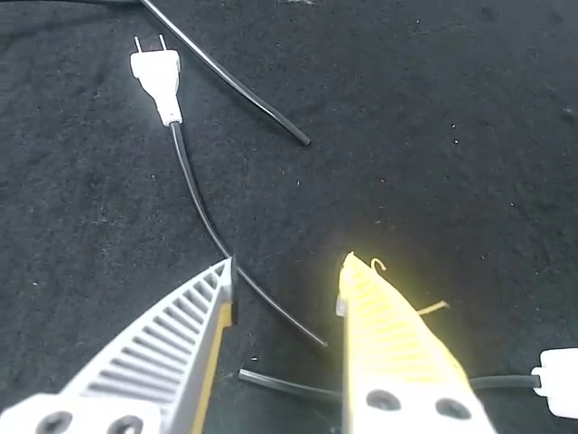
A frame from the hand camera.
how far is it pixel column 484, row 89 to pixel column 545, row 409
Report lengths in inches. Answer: 6.8
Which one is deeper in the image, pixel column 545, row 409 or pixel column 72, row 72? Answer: pixel column 72, row 72
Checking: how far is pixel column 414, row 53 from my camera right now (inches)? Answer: 9.8
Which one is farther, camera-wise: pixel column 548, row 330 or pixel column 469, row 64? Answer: pixel column 469, row 64
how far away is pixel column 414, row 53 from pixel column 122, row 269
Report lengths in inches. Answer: 8.1
